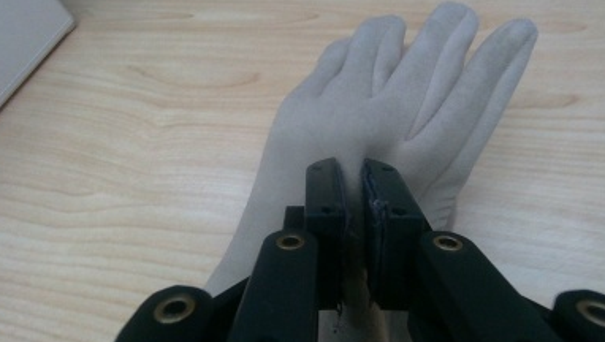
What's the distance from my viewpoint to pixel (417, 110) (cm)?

10.9 cm.

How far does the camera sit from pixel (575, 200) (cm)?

14.5 cm.

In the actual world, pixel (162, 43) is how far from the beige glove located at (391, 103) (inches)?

8.1 in.

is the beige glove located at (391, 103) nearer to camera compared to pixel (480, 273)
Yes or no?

No.

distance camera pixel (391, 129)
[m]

0.105 m.

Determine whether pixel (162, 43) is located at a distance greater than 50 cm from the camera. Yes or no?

No.

